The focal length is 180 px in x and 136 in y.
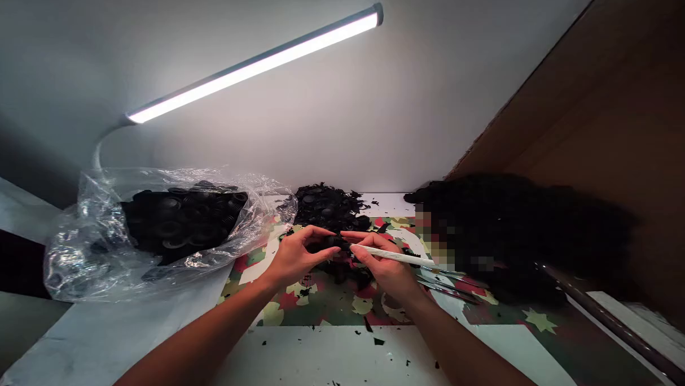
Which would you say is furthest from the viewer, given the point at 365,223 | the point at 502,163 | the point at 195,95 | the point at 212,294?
the point at 502,163

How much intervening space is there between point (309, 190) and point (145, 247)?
0.38 meters

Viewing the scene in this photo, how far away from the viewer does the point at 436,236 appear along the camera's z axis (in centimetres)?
47.7

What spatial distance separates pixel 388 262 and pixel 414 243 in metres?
0.21

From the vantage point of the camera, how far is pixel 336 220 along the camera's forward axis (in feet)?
1.50

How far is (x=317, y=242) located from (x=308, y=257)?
6.4 centimetres

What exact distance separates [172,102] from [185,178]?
7.83 inches

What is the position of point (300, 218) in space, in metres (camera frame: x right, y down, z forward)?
(-0.116, 0.092, 0.470)

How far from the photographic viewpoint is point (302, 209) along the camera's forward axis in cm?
48.5

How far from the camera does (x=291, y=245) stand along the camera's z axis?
270 millimetres

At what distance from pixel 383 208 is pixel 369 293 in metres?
0.29

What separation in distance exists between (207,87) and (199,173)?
26.0 cm

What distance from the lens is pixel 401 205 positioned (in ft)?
1.89

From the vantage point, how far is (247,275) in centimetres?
33.4

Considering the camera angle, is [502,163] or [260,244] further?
[502,163]

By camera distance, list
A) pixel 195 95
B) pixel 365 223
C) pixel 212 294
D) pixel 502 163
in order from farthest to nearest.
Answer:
pixel 502 163 > pixel 365 223 > pixel 212 294 > pixel 195 95

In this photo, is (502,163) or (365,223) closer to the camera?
(365,223)

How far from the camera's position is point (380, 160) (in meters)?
0.62

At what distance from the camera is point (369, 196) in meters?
0.60

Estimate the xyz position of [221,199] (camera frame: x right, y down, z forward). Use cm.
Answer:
(-28.4, 2.1, 37.6)

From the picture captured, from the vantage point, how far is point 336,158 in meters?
0.60

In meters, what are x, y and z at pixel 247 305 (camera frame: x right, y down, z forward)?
(-0.131, 0.206, 0.232)
